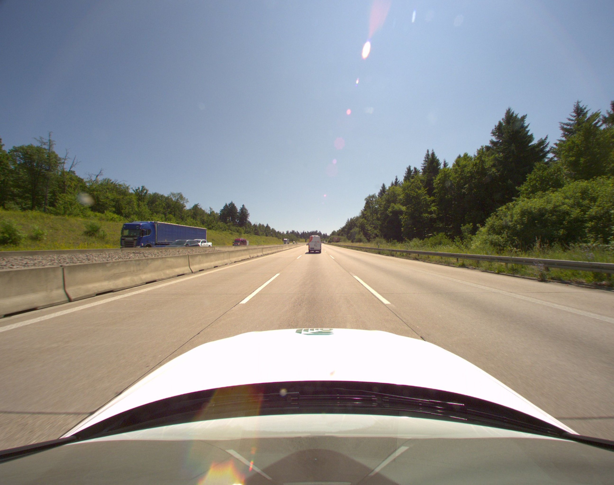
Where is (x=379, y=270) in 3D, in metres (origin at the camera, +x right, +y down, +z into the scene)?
(3.85, 1.63, 12.88)

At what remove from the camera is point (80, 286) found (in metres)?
6.75

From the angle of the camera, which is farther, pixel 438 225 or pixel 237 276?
pixel 438 225

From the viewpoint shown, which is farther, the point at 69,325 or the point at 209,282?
the point at 209,282

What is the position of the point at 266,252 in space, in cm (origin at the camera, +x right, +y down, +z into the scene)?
(-634, 153, 3281)

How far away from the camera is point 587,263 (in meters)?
7.79

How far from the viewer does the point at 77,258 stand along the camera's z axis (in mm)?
8981

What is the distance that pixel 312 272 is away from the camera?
12.3 m

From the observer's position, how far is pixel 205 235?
1691 inches

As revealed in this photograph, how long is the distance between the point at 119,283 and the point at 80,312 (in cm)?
323

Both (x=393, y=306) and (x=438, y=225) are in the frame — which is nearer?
(x=393, y=306)

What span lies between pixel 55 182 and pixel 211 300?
3113 inches

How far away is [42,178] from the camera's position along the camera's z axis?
5375 cm

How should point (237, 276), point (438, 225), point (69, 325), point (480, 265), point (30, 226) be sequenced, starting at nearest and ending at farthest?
point (69, 325) → point (237, 276) → point (480, 265) → point (30, 226) → point (438, 225)

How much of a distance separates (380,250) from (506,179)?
3446cm

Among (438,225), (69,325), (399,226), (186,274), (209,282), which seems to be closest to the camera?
(69,325)

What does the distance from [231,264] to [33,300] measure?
11.4 meters

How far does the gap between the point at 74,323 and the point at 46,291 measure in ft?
9.02

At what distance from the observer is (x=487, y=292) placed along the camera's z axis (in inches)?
270

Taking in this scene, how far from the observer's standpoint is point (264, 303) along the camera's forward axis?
5914 mm

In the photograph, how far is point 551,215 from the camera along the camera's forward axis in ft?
46.0

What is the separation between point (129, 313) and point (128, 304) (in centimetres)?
115

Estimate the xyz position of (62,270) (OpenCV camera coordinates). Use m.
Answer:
(-6.89, 0.79, 6.35)
